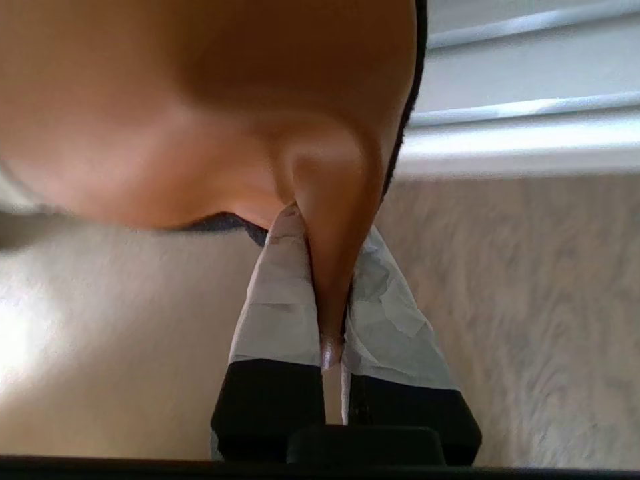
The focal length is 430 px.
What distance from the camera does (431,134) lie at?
29.7 cm

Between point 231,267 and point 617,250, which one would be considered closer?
point 617,250

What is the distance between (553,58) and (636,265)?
0.148 metres

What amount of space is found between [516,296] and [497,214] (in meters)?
0.066

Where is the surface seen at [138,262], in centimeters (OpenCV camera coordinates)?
(-21.8, 2.7, 49.3)

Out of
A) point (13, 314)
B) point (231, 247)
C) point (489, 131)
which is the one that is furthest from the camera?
point (13, 314)

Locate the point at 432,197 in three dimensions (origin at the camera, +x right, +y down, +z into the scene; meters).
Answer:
(0.084, -0.032, 0.337)

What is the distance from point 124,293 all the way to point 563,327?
0.468m

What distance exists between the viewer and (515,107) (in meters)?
0.271

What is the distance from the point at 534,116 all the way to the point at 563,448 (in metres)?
0.274

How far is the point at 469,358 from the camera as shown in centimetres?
37.2

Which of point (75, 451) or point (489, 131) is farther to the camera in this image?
point (75, 451)

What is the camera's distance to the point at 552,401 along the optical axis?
357 mm

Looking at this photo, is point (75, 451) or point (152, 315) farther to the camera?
point (75, 451)

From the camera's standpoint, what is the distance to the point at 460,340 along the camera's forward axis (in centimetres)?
36.9

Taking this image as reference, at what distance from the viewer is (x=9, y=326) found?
2.272 feet

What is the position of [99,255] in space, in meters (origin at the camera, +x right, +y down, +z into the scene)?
(-0.280, 0.019, 0.519)

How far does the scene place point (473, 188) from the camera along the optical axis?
32.2 centimetres

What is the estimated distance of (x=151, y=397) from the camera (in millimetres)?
581

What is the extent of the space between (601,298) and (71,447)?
2.868 feet

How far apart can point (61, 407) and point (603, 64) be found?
2.859 ft

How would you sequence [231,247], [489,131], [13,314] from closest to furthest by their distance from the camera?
[489,131], [231,247], [13,314]

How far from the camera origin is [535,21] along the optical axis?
251 mm
